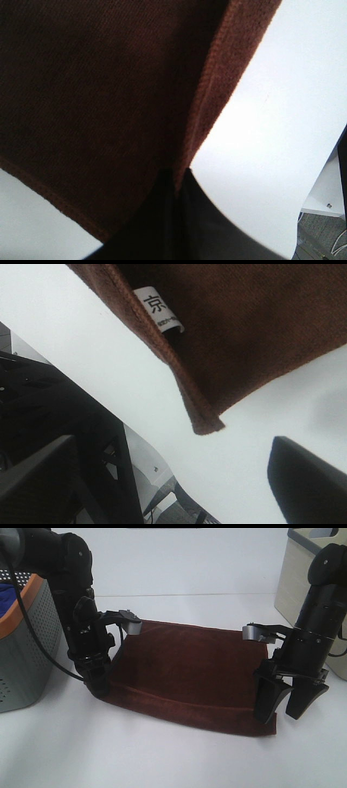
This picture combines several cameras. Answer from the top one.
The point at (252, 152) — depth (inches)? About 7.5 in.
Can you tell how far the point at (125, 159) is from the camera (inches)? About 5.1 in.
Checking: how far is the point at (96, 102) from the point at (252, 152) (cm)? About 11.6 cm.
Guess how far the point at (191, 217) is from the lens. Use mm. About 79 mm.
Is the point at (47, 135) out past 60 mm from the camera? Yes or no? Yes.
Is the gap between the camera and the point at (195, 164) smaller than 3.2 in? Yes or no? No.
